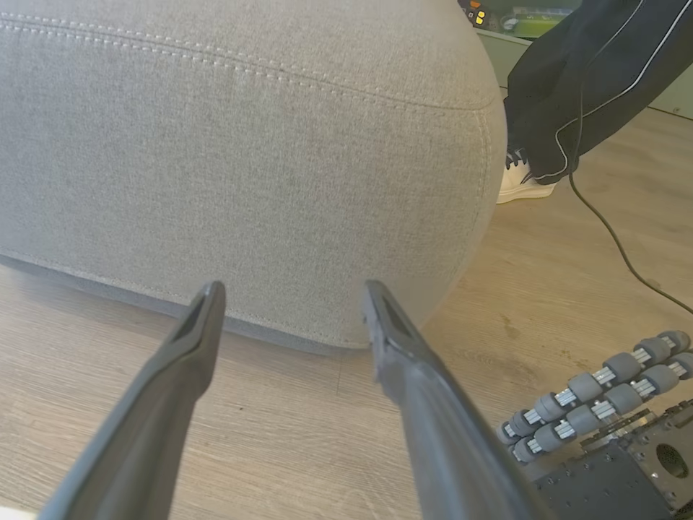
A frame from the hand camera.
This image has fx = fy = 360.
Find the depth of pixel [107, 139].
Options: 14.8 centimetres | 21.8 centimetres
21.8 centimetres
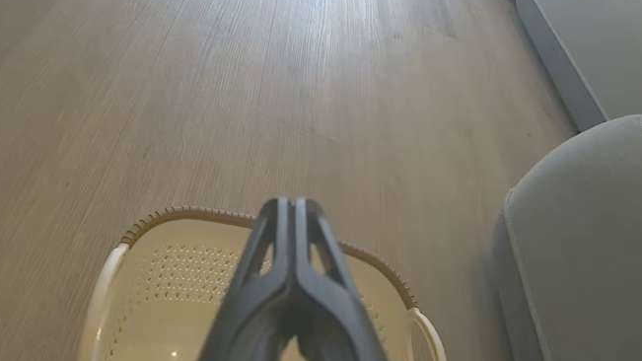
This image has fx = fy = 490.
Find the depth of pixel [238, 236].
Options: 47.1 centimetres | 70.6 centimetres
47.1 centimetres
